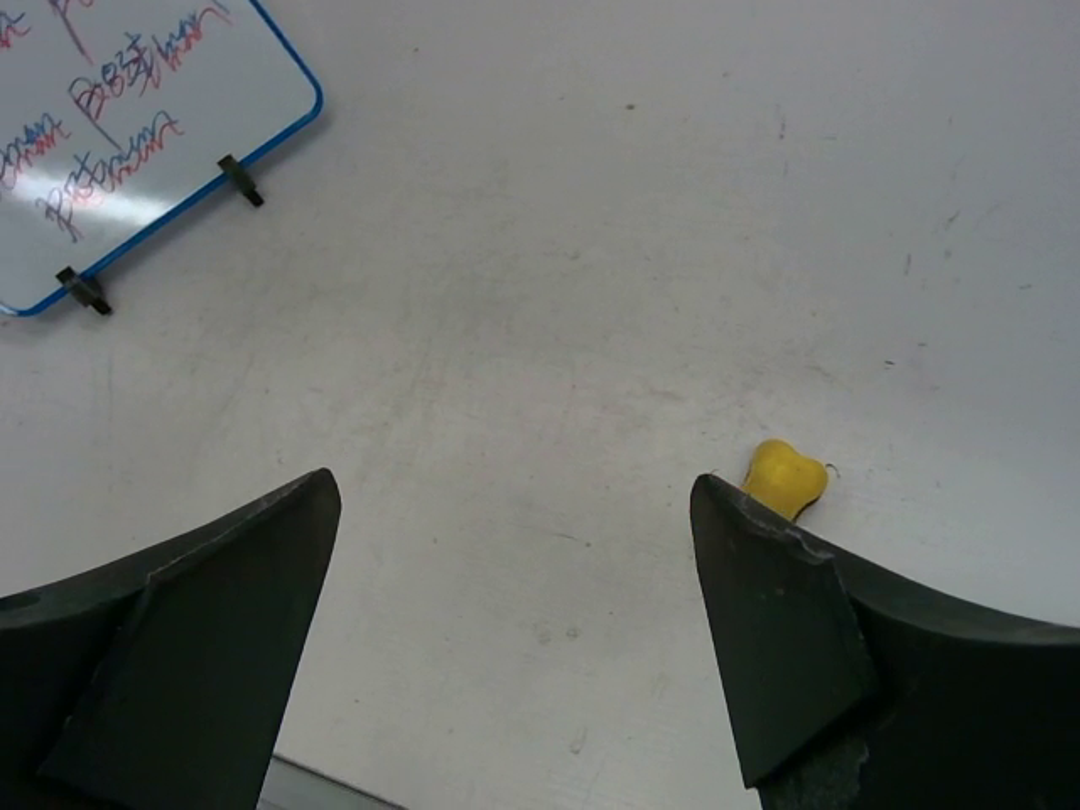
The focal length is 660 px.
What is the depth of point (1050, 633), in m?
0.066
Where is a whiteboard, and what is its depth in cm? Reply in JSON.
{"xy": [129, 93], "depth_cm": 49.4}
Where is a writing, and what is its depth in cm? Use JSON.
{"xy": [95, 178], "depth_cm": 49.6}
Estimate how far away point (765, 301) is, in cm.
40.6
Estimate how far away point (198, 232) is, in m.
0.531
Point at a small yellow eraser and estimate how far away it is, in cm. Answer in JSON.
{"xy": [785, 480], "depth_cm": 34.2}
